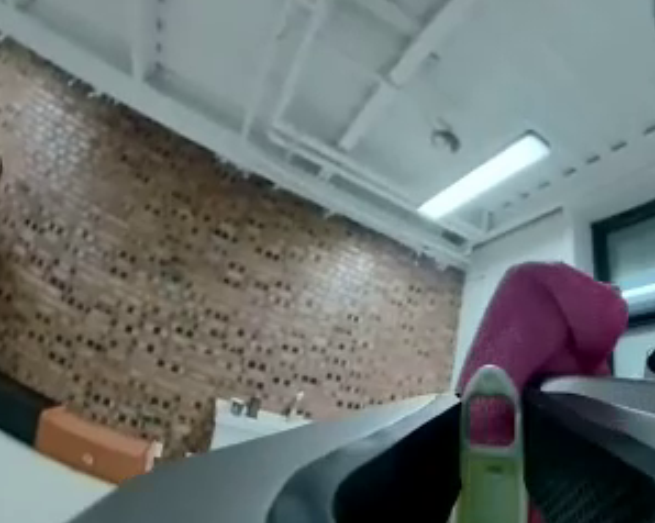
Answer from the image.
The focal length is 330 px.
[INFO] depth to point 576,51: 122.5 centimeters
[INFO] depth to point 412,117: 218.5 centimeters
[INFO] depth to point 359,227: 298.8 centimeters
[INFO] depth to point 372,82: 202.8 centimeters
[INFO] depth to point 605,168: 168.7 centimeters
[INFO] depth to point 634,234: 172.1 centimeters
